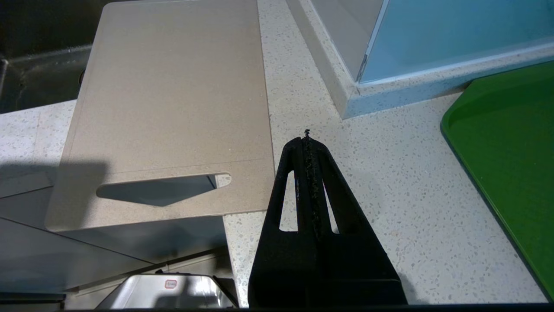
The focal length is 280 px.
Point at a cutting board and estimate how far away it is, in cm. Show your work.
Pixel: (170, 121)
Edge pixels: (72, 118), (266, 98)
Size in the image = sqrt((266 - 72)^2 + (118 - 98)^2) = 195 px
Physical size: about 26.1 cm
Depth = focal length * physical size / size in the image = 280 * 26.1 / 195 = 37.5 cm
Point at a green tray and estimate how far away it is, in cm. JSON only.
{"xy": [497, 125], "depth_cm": 35.3}
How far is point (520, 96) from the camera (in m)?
0.363
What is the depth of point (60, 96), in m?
0.619
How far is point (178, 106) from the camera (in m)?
0.372
